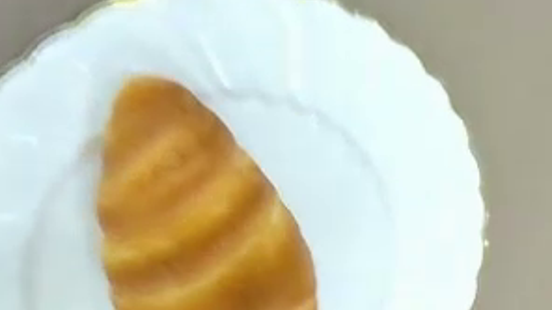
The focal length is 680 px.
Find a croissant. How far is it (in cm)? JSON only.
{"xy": [209, 271], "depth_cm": 20.9}
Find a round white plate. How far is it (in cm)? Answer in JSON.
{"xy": [358, 137], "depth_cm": 24.8}
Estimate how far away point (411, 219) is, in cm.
26.3
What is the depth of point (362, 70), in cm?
23.8
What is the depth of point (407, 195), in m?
0.260
